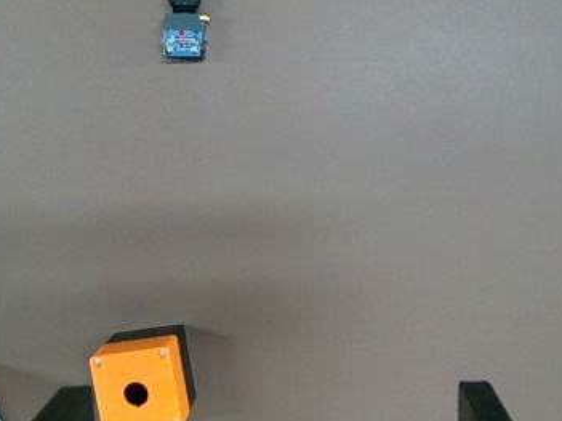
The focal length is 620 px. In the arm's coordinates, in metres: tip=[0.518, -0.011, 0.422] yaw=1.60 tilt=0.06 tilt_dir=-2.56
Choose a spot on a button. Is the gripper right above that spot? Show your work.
Button: at (183, 24)
Going straight down, the gripper lands at: (317, 203)
Error right in the image: about -0.116 m
Error up in the image: about 0.163 m
Image right, in the arm's axes = (cos(yaw), sin(yaw)) = (cos(1.60), sin(1.60)) = (-0.029, 1.000)
Image up, in the arm's axes = (-sin(yaw), cos(yaw)) = (-1.000, -0.029)
Move = error right * image right + error up * image up = -0.116 * (-0.029, 1.000) + 0.163 * (-1.000, -0.029) = (-0.160, -0.121) m
Goal = tip + move = (0.518, -0.011) + (-0.160, -0.121) = (0.358, -0.132) m
Length of the move = sqrt((-0.160)^2 + (-0.121)^2) = 0.201 m
Lined up (within 0.02 m)? 0.201 >= 0.02, so no
